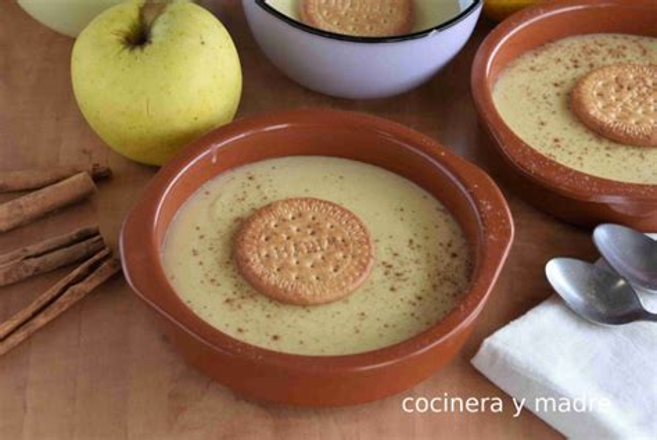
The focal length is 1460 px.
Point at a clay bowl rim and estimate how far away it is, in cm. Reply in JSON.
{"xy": [230, 346], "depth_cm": 61.8}
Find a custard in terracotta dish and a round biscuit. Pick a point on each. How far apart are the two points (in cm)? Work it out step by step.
Custard in terracotta dish: pixel (318, 256), depth ≈ 67.5 cm
Round biscuit: pixel (304, 251), depth ≈ 67.6 cm
Gap in the image plane ≈ 0.7 cm
Depth gap = 67.6 - 67.5 = 0.1 cm
Total distance = √(gap in the image plane² + depth gap²) = √(0.7² + 0.1²) = 0.7 cm
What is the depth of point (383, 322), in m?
0.654
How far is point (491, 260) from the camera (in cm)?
65.9
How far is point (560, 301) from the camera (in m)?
0.682
